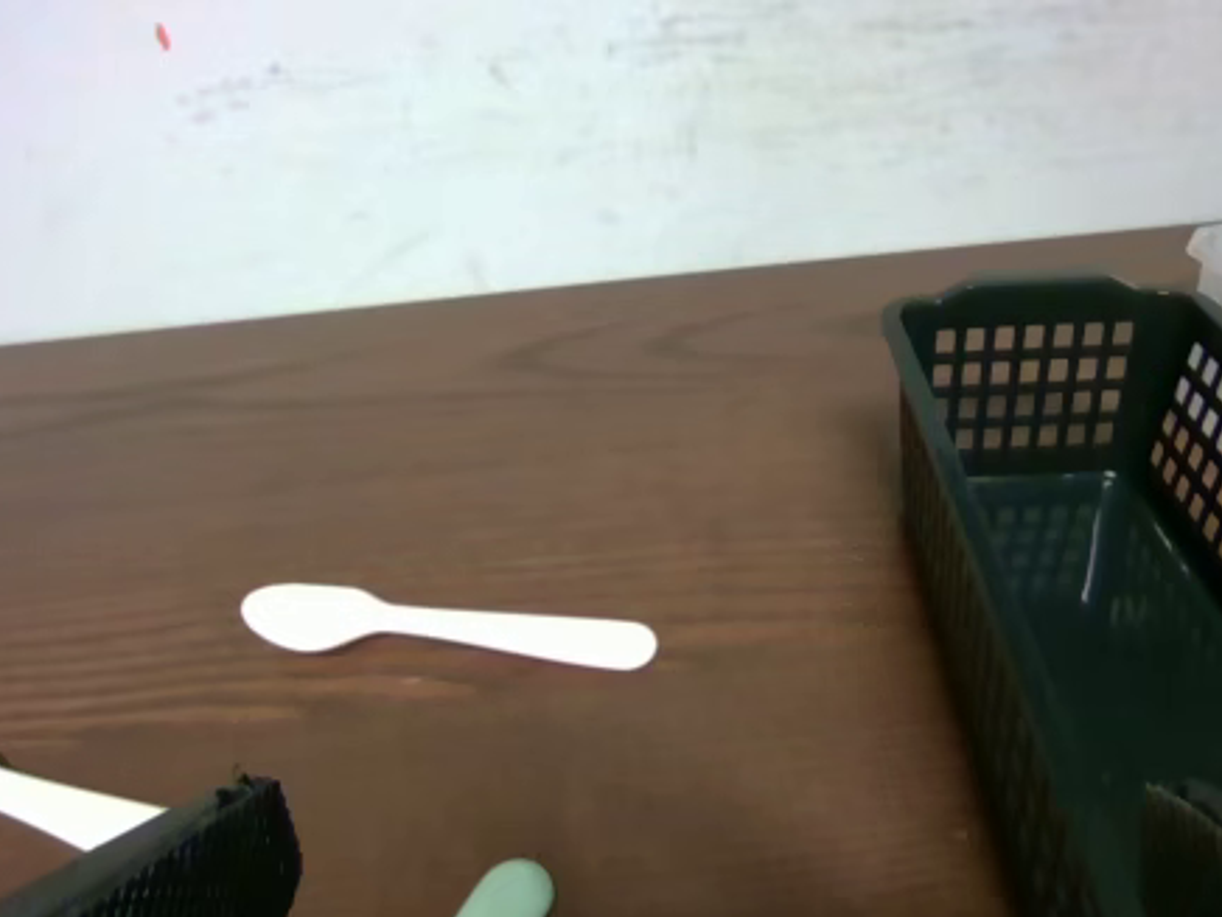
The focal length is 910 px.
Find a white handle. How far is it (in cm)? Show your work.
Pixel: (564, 640)
Edges: (382, 627), (653, 648)
Size in pixels = sqrt((653 - 382)^2 + (648 - 627)^2) = 272 px
Actual size ≈ 10.6 cm
Distance from the camera = focal length * actual size / size in pixels = 910 * 10.6 / 272 = 35.5 cm
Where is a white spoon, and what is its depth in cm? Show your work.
Pixel: (309, 618)
Edges: (241, 614), (653, 637)
Size in pixels = sqrt((653 - 241)^2 + (637 - 614)^2) = 413 px
Actual size ≈ 16.6 cm
Distance from the camera = focal length * actual size / size in pixels = 910 * 16.6 / 413 = 36.6 cm
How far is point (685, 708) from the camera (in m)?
0.313
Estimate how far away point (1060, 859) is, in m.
0.199
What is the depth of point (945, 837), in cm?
26.9
